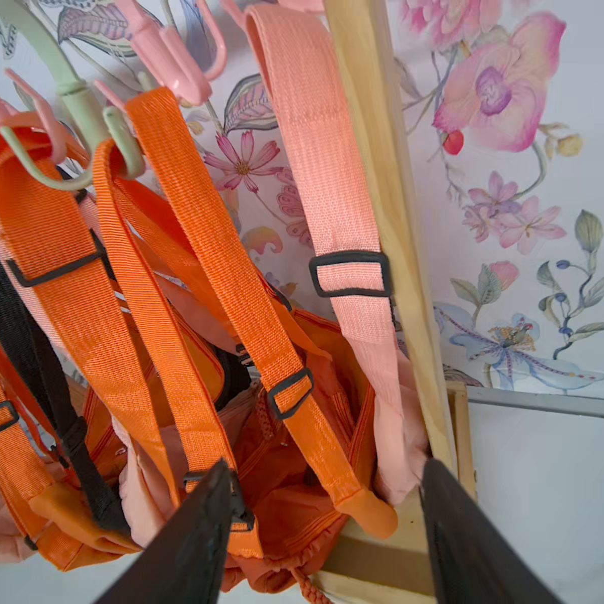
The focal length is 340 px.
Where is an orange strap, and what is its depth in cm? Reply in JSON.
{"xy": [180, 170], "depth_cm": 17.6}
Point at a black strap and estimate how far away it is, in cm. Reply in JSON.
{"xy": [25, 345], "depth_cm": 27.9}
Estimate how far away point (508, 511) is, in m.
0.384
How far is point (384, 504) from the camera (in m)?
0.291
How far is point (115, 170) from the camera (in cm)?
18.3
